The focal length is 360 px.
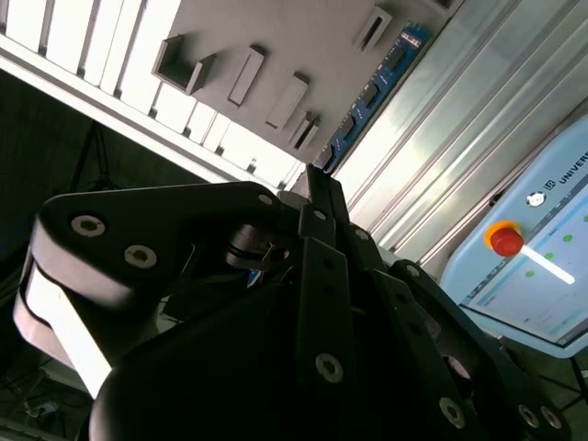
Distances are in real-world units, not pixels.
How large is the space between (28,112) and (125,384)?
149.9cm

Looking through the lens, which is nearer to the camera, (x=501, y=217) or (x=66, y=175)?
(x=501, y=217)

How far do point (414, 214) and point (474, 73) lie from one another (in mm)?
157

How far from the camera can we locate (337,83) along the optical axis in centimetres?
34.3

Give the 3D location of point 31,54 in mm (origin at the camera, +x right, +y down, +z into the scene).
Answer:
(-262, -164, 361)

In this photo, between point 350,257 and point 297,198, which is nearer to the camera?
point 350,257

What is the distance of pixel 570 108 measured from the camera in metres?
0.34

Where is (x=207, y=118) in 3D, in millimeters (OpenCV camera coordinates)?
(-89, -105, 380)

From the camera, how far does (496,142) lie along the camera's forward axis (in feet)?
1.20

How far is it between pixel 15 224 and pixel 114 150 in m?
0.65

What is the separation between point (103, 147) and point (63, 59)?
956mm

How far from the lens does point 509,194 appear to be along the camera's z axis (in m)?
0.36

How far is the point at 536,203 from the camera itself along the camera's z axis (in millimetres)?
357

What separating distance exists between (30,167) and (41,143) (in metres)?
0.13

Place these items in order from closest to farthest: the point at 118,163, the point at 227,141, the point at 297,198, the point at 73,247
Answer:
1. the point at 73,247
2. the point at 297,198
3. the point at 227,141
4. the point at 118,163

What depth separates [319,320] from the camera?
74 mm

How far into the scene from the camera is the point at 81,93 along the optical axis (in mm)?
377

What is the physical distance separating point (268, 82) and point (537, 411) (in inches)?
12.85

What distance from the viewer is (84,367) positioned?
70 mm

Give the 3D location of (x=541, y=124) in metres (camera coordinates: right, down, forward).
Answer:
(0.242, -0.092, 0.351)

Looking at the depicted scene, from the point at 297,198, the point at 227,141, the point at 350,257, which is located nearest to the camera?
the point at 350,257

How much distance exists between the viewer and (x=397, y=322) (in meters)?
0.08
